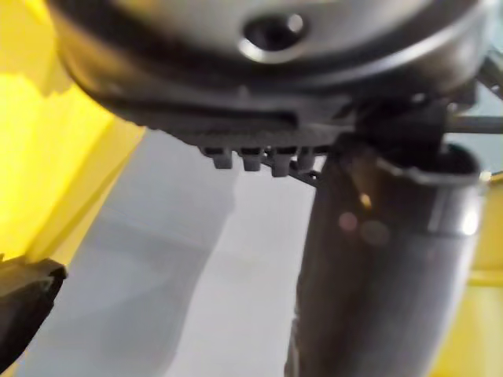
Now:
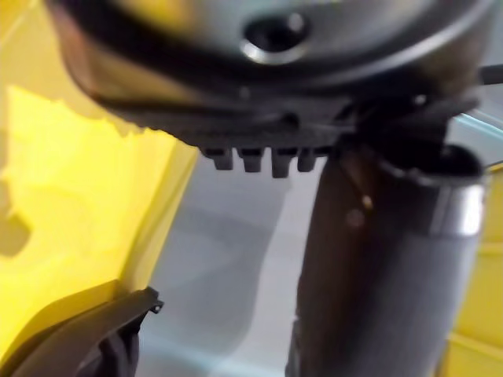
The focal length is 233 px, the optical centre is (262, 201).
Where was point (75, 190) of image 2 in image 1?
out of view
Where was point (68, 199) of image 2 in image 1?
out of view
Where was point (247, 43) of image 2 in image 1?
moved
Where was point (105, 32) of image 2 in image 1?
on the gripper
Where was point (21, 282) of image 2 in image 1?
out of view
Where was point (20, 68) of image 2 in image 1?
out of view
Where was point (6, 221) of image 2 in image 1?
out of view
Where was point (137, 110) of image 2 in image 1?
on the gripper
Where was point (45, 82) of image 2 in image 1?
out of view
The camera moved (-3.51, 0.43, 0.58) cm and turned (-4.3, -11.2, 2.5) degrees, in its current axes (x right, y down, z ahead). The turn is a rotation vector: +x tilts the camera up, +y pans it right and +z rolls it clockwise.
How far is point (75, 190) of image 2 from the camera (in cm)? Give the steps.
In image 1: out of view, so can't triangulate
Estimated depth ≈ 11.4 cm
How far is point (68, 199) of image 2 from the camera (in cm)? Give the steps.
In image 1: out of view, so can't triangulate
Estimated depth ≈ 11.5 cm
